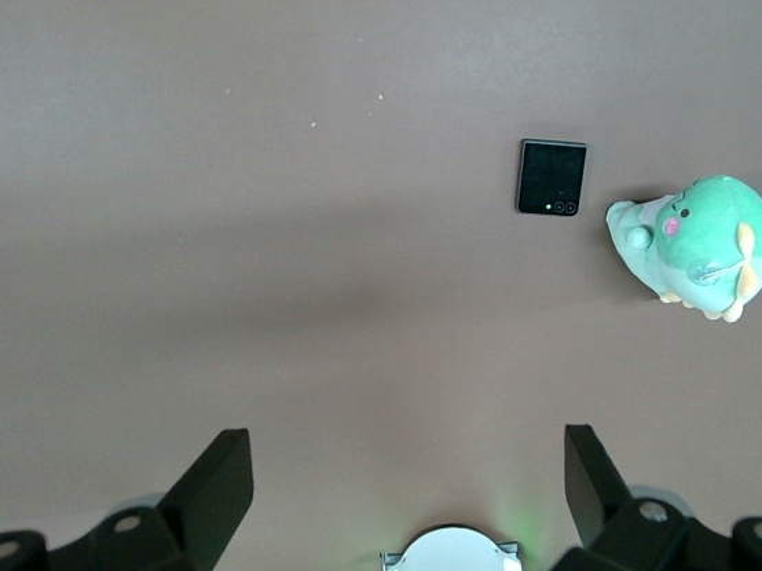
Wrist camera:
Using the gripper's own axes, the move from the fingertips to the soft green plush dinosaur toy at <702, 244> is 239 millimetres to the right, 24 millimetres up and 300 millimetres forward.
